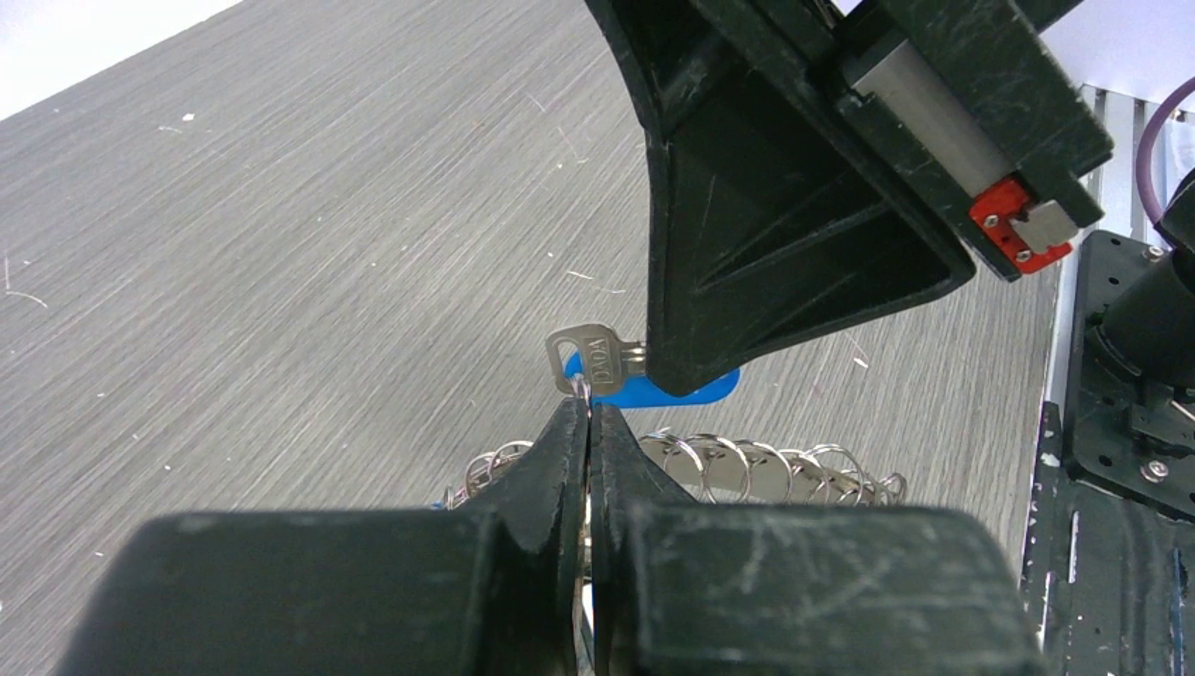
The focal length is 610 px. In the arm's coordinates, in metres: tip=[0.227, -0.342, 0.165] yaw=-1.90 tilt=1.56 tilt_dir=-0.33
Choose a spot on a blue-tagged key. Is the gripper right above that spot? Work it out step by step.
Blue-tagged key: at (598, 359)
Spot straight below the gripper: (583, 599)
Error right in the image ≈ 0.003 m
Error up in the image ≈ 0.022 m
Image right, in the arm's axes = (cos(yaw), sin(yaw)) = (cos(-1.90), sin(-1.90)) = (-0.323, -0.946)
Image up, in the arm's axes = (-sin(yaw), cos(yaw)) = (0.946, -0.323)
Move = error right × image right + error up × image up = 0.003 × (-0.323, -0.946) + 0.022 × (0.946, -0.323) = (0.020, -0.010) m
New position = tip + move = (0.227, -0.342) + (0.020, -0.010) = (0.247, -0.352) m
Distance to move = √(0.020² + (-0.010)²) = 0.022 m
Lined up (within 0.02 m)? 0.022 ≥ 0.02, so no
